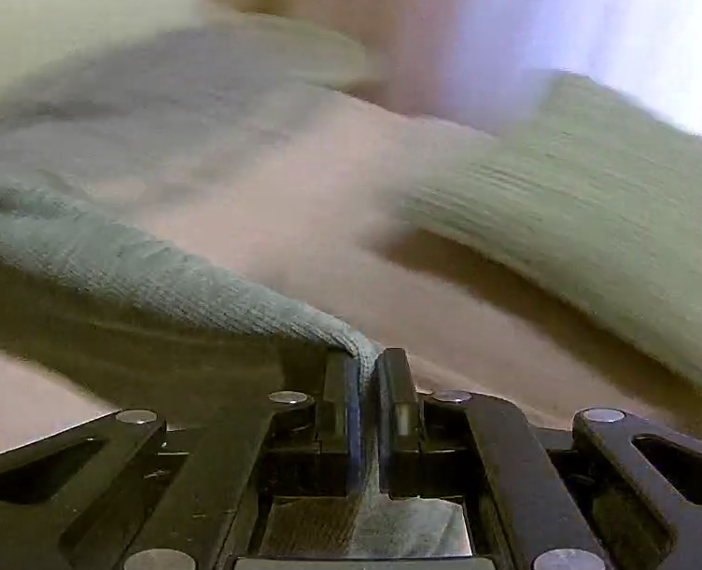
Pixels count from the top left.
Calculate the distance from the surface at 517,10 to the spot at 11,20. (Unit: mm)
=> 1114 millimetres
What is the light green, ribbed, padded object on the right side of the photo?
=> A pillow or cushion
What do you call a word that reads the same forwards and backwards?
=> A palindrome
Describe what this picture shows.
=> A black gripper pinches a grey-green ribbed cloth above a pale pinkish surface, with a green cushion on the right and a blurry background.
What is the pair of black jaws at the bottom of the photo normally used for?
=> Gripping and holding things
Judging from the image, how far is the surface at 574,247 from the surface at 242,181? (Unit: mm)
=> 545 millimetres
